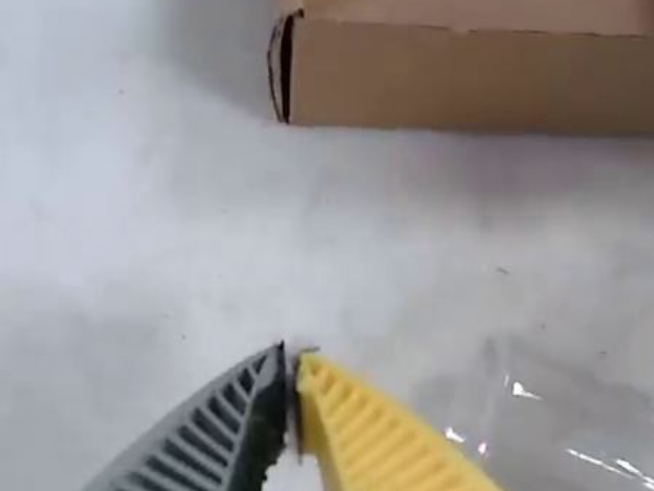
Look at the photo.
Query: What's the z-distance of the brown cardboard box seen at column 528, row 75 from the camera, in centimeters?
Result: Approx. 16.5 cm
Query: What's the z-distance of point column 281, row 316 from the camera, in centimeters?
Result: Approx. 17.2 cm
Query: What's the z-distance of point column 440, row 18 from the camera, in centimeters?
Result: Approx. 20.3 cm
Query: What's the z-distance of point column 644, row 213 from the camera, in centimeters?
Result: Approx. 18.8 cm
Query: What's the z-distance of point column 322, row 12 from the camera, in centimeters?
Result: Approx. 20.2 cm
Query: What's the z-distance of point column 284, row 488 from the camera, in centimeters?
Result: Approx. 16.1 cm
